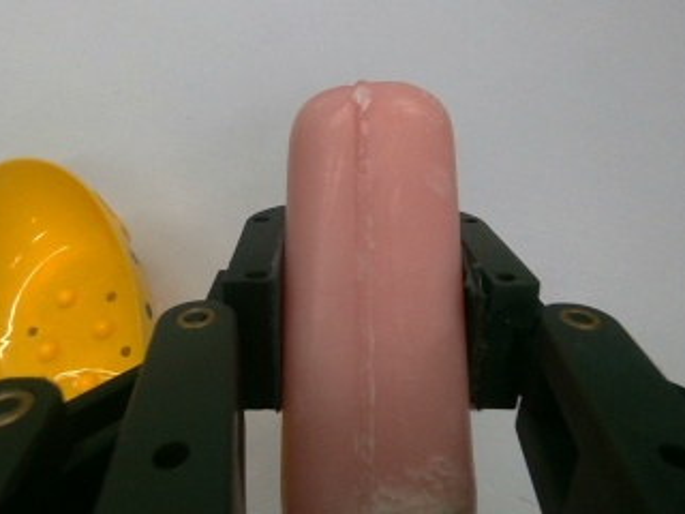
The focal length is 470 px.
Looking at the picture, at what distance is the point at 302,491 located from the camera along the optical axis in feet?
0.243

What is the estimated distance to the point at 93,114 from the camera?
0.793 feet

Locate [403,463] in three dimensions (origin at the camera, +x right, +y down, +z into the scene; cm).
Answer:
(0.9, 3.1, 7.1)

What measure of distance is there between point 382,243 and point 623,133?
0.229 metres

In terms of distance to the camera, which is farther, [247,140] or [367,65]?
[367,65]

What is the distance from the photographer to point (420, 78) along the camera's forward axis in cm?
25.9

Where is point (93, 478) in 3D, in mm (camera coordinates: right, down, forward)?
(-35, 31, 63)

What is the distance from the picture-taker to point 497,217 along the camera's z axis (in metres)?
0.228

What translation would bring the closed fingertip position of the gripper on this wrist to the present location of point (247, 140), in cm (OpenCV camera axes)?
(-5.2, -5.6, 13.1)

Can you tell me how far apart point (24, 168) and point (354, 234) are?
155mm

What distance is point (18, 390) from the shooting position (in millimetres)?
60

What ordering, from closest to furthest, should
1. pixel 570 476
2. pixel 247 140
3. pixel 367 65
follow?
pixel 570 476 → pixel 247 140 → pixel 367 65

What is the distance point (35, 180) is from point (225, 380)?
0.521 ft

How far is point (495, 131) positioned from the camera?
0.809 ft

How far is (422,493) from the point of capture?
0.070m

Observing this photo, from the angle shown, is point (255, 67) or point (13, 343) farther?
point (255, 67)

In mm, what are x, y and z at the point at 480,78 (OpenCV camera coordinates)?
(77, -100, 260)

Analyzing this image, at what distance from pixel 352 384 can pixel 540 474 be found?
0.111ft

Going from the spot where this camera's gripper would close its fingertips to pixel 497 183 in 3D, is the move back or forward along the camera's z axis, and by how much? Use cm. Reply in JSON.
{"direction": "forward", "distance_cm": 12.7}

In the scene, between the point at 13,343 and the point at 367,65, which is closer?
the point at 13,343

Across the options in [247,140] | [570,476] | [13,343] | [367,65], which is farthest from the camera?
[367,65]

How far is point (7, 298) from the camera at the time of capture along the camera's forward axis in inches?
6.98

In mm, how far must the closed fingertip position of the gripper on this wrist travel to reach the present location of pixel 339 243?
28

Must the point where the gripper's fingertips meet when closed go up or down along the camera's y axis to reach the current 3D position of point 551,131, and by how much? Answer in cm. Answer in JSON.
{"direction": "up", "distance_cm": 6.2}

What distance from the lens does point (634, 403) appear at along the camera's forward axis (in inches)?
2.31

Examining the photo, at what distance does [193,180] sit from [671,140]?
249mm

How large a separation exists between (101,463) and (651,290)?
234mm
